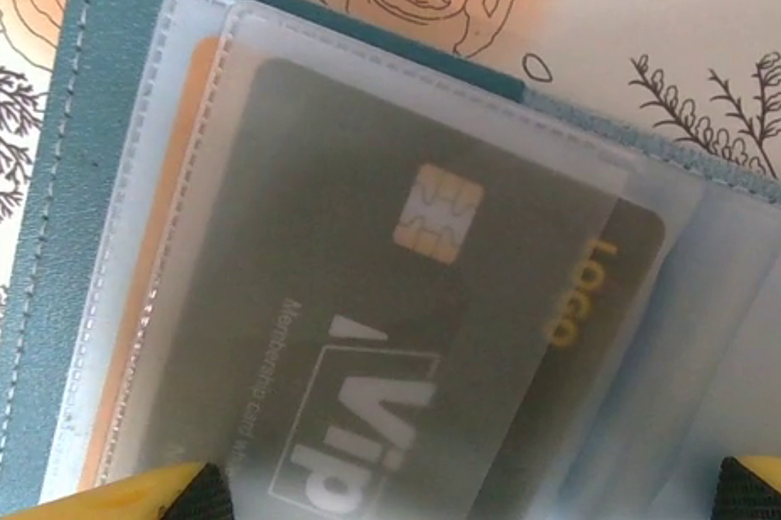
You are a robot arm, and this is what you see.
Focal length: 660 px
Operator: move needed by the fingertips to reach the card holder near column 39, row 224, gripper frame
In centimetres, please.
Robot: Left by 5.9 cm, up by 3.6 cm, forward by 1.2 cm.
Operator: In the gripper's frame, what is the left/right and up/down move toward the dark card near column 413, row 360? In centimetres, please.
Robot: Left by 0.8 cm, up by 2.1 cm.
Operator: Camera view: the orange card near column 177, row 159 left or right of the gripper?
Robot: Left.
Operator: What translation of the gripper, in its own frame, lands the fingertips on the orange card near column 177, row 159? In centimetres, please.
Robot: Left by 3.7 cm, up by 4.6 cm, forward by 1.0 cm.
